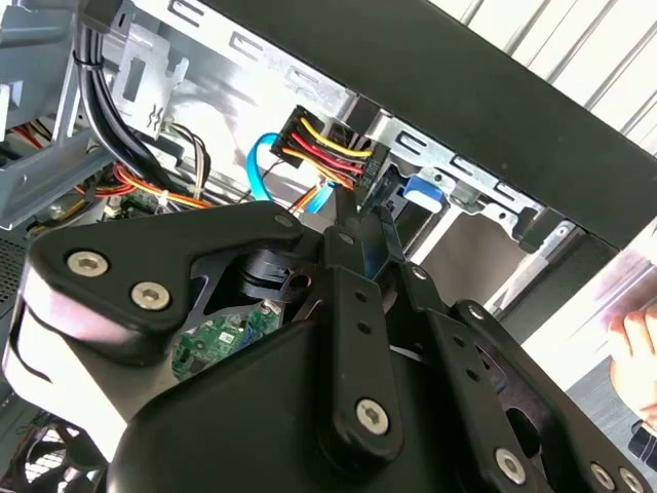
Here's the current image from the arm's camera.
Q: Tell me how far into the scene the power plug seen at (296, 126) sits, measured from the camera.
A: 173mm.
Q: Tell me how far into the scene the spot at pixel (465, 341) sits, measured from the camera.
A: 96mm.
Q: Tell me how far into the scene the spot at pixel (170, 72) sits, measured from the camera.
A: 247mm.
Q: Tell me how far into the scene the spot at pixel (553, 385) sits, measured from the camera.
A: 101mm.
